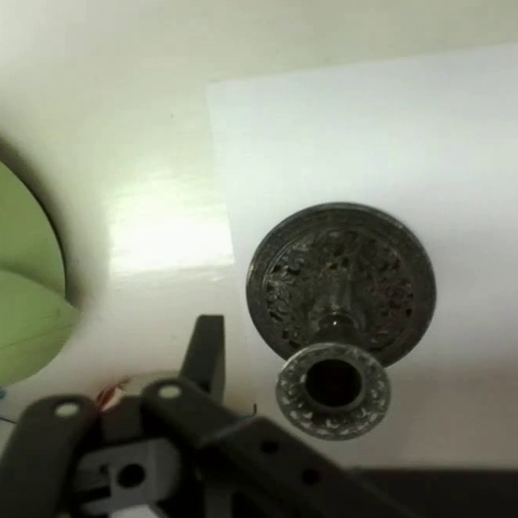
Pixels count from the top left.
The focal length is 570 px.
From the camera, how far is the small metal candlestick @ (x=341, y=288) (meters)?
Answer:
Depth: 0.269 meters.
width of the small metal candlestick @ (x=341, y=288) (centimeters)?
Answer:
The small metal candlestick @ (x=341, y=288): about 9.2 centimeters.
